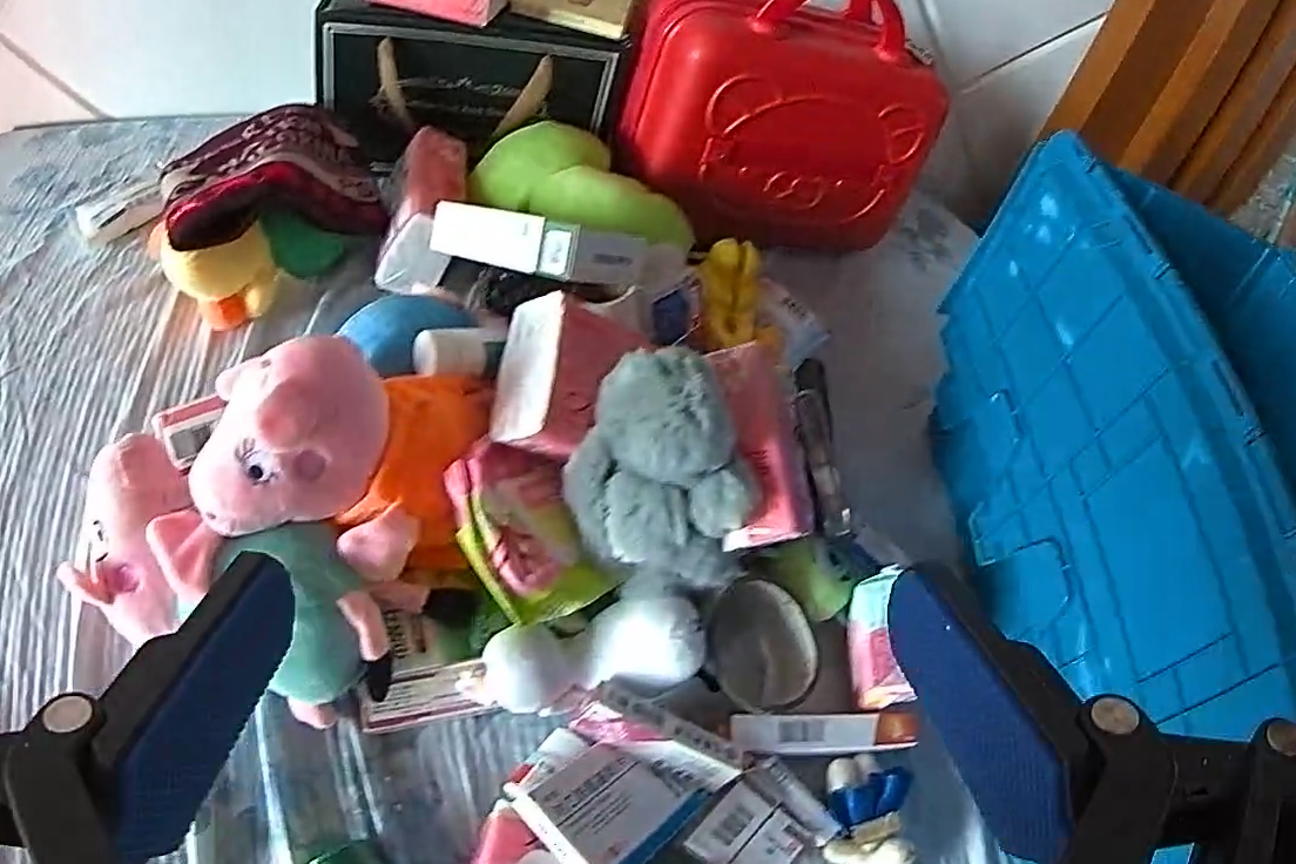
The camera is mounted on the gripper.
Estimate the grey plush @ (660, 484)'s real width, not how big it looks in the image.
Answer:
9.3 centimetres
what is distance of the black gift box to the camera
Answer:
59.5 centimetres
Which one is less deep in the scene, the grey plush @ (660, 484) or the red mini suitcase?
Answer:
the grey plush
